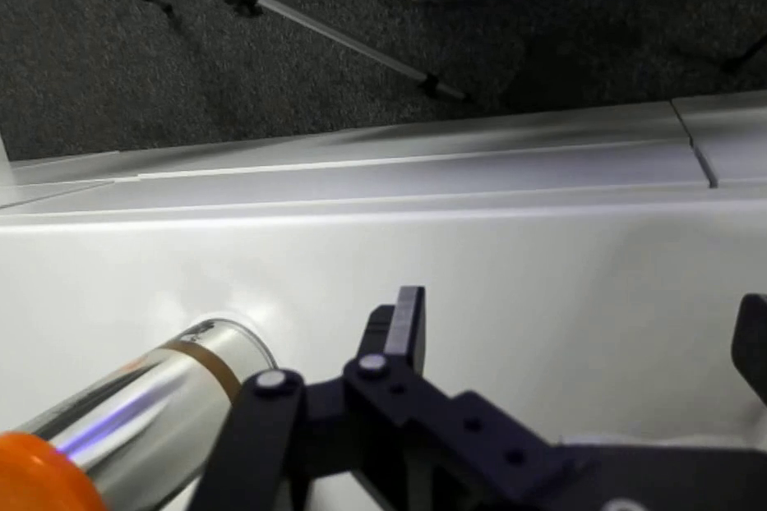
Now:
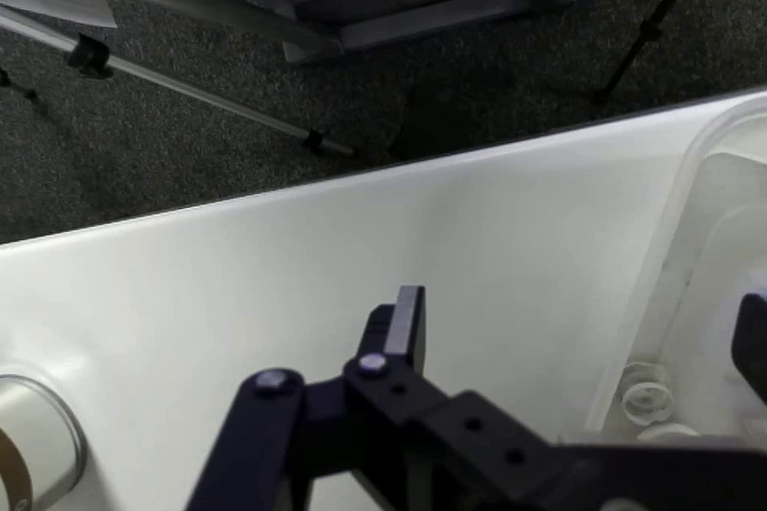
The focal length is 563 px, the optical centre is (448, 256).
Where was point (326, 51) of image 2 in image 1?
out of view
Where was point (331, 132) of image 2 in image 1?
[445, 75]
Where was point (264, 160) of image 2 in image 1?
[376, 95]
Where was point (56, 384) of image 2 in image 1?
[257, 328]
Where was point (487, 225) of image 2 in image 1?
[665, 266]
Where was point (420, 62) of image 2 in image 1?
[544, 11]
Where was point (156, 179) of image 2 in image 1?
[274, 102]
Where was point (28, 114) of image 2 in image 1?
[163, 27]
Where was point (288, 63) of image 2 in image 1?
[411, 1]
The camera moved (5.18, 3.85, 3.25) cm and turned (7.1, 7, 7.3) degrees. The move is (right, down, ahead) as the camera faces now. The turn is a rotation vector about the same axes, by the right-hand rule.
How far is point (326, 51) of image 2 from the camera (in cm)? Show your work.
Match in image 1: out of view, so can't triangulate
Estimated depth ≈ 104.9 cm
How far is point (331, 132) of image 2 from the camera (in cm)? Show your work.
Match in image 1: (445, 75)
Lens distortion: small
Without the rotation = (445, 75) rotated by (-7.1, -7, -7.3) degrees = (359, 154)
Shift in x = 359 − 331 = 28 px
Pixels from centre = 359 − 448 = -89 px
Depth = (focal length × move right − pixels from centre × move ahead) / shift = (563 × 5.18 − (-89) × 3.25) / 28 = (2916.34 − (-289.25)) / 28 = 3205.59 / 28 = 114.5 cm
